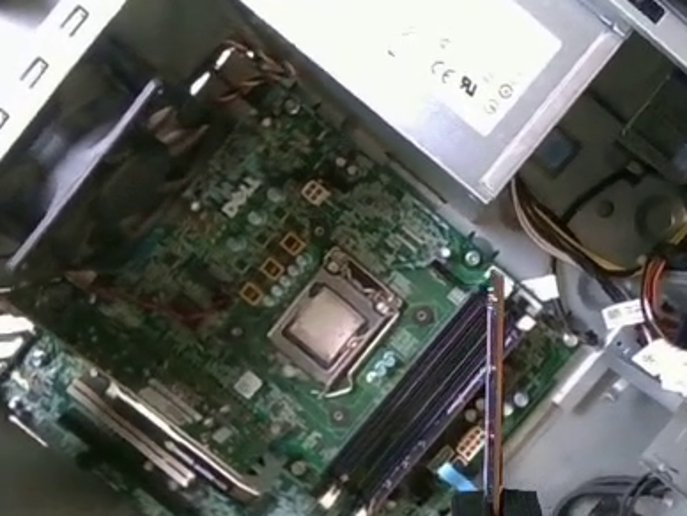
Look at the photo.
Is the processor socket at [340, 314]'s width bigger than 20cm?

No

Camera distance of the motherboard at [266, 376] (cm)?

Around 40.0cm.

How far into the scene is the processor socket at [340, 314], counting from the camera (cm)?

The processor socket at [340, 314] sits about 39.2cm away.

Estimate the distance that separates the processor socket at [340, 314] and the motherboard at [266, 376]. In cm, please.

Roughly 5.7cm in a straight line.

